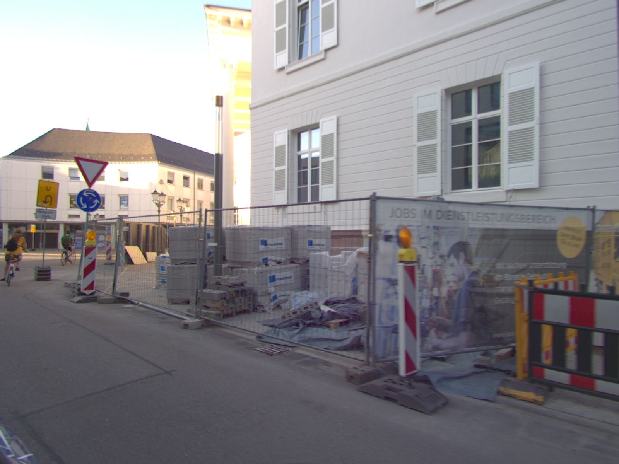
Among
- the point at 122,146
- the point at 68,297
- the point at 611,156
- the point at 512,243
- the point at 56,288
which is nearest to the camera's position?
the point at 512,243

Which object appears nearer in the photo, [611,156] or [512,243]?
[512,243]

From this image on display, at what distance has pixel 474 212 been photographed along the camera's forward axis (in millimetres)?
4684

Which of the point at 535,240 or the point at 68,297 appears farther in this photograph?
the point at 68,297

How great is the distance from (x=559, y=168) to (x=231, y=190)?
60.2 ft

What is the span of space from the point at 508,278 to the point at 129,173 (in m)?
55.5

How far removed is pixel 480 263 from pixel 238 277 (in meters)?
4.89

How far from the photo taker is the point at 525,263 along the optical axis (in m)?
4.93

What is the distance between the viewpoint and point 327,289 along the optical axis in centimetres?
840

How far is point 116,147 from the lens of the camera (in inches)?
2212

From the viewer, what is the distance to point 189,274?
8.53 metres

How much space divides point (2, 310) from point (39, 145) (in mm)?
56942

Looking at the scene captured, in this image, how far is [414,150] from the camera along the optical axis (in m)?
10.6

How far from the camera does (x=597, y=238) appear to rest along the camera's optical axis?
5414mm

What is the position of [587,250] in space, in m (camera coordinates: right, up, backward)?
(3.82, -0.25, -5.40)

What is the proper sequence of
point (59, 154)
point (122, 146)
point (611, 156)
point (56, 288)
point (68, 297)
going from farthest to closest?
point (122, 146) → point (59, 154) → point (56, 288) → point (68, 297) → point (611, 156)

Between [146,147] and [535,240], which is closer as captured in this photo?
[535,240]

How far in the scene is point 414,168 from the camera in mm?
10614

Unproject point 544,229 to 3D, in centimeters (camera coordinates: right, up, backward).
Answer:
(305, 3, -508)

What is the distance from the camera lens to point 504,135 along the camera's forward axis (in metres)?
9.10

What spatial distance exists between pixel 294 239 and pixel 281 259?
1.92 ft

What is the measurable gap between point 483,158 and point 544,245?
5179mm

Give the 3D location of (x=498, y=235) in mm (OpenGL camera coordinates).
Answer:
(2321, -39, -4795)
